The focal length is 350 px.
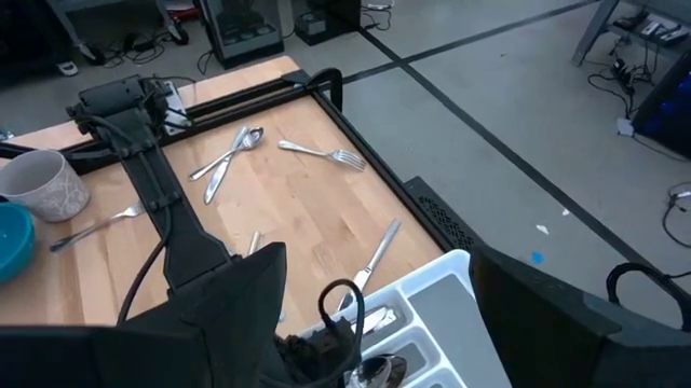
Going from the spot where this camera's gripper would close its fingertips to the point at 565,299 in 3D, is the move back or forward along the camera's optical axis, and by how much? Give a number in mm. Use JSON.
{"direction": "back", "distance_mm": 38}

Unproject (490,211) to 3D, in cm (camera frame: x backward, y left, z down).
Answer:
(-172.8, -71.0, 7.8)

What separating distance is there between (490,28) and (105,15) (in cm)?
296.0

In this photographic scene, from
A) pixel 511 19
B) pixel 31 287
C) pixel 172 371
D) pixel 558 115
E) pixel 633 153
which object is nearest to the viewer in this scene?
pixel 172 371

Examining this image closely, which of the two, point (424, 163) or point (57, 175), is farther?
point (424, 163)

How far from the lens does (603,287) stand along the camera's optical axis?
58.47 inches

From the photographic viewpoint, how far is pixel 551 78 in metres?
2.44

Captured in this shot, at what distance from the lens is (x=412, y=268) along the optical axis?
1.877ft

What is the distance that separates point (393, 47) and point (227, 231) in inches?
96.66

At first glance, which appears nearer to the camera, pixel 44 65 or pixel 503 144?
pixel 503 144

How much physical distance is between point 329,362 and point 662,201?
7.130ft

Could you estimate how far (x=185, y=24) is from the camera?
2.92 meters

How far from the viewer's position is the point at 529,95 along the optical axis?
2.31m

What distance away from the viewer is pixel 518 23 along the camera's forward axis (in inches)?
115.56

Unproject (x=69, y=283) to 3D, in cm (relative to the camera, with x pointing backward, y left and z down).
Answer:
(-54.8, 44.0, 14.0)

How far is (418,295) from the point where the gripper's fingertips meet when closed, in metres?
0.45

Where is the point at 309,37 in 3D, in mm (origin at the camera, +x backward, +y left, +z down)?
(-2700, 295, -1233)

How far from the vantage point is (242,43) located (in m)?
2.48

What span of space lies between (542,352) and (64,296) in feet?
2.22

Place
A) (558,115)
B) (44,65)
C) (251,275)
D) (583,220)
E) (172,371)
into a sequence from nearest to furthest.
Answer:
(172,371) → (251,275) → (583,220) → (558,115) → (44,65)

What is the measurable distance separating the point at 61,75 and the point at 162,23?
82.7 centimetres

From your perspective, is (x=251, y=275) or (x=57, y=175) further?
(x=57, y=175)

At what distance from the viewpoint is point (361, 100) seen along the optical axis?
2270mm

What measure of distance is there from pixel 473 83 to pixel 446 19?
0.93 m

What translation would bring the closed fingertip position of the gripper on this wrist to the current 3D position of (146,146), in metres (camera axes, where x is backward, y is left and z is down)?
(-0.254, 0.221, -0.071)

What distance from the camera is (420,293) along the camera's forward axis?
528 mm

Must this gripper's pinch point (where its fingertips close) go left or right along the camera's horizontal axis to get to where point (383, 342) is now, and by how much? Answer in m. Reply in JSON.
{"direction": "right", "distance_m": 0.037}
